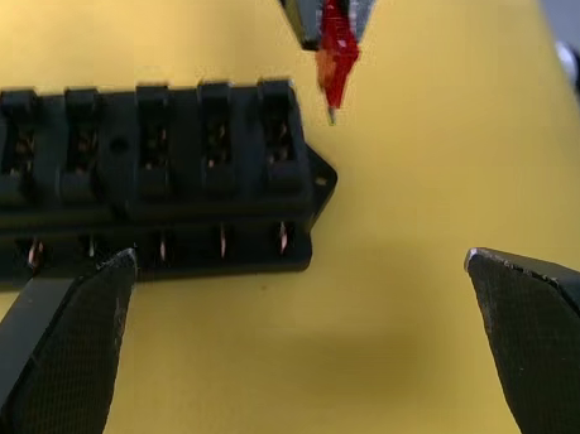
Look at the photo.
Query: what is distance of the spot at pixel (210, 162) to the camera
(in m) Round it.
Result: 0.12m from the camera.
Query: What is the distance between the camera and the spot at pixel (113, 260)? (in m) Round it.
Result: Its depth is about 0.09m.
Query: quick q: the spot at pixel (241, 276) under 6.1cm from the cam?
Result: no
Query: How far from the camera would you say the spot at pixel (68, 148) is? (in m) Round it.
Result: The spot at pixel (68, 148) sits about 0.12m away.
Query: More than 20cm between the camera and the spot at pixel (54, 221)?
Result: no
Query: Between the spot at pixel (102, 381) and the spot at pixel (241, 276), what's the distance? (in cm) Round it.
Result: I get 6cm.
